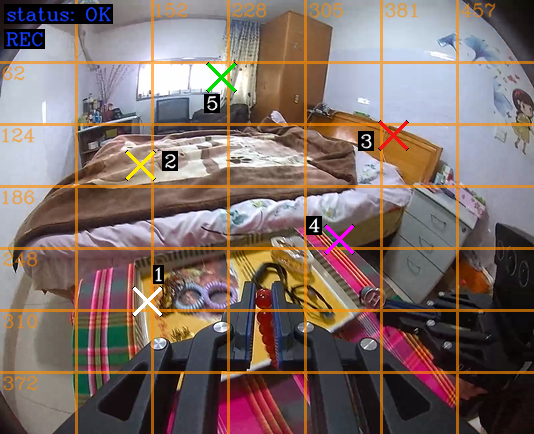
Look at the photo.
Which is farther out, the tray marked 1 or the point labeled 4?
The point labeled 4
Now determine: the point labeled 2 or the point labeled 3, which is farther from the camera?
The point labeled 3
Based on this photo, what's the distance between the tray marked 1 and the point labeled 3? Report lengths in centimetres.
169.4 centimeters
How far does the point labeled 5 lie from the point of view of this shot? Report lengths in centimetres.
204.6 centimeters
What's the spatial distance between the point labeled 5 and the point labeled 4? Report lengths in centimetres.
267.6 centimeters
